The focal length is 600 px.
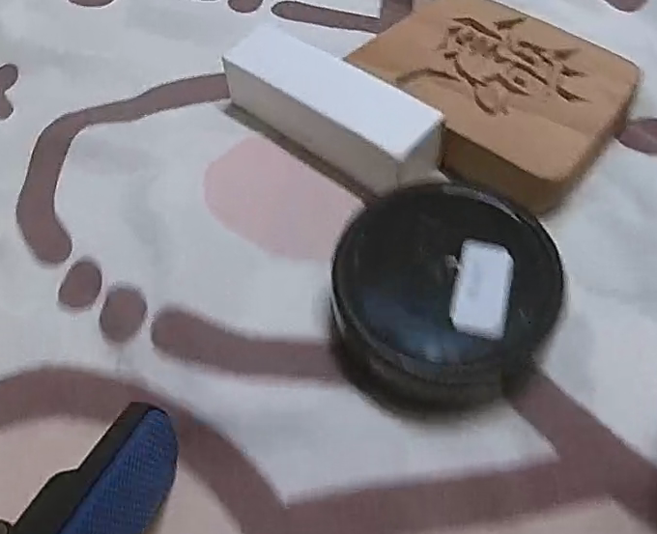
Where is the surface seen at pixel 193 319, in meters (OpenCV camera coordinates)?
(-0.030, 0.012, 0.129)

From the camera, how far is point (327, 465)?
11.0 centimetres

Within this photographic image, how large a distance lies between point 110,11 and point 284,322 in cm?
14.0

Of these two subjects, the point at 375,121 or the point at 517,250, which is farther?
the point at 375,121

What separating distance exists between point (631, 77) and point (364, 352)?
4.53 inches

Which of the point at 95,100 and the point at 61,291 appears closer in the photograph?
the point at 61,291

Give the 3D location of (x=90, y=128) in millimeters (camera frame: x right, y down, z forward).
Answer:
(-71, -39, 162)

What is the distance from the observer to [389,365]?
0.359 ft

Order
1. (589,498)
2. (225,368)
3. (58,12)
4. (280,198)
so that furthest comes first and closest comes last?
(58,12)
(280,198)
(225,368)
(589,498)

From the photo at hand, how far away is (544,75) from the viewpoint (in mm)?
154

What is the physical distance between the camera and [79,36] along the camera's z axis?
18.5 cm

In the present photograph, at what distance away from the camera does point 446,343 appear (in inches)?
4.30

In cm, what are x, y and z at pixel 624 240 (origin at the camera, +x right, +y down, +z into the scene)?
(7.3, -0.6, 13.5)

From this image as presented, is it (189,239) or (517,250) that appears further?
(189,239)

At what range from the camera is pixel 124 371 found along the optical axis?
122mm

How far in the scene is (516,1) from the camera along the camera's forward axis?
0.628 ft

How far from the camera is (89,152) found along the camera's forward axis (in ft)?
0.51

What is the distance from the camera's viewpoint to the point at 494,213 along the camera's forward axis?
0.12m

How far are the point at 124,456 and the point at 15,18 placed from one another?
0.596 feet

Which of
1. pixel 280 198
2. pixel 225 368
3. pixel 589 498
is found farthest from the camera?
pixel 280 198

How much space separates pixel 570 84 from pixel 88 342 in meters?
0.14

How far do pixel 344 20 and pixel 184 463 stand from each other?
0.488ft

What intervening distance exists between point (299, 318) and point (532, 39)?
0.11 metres
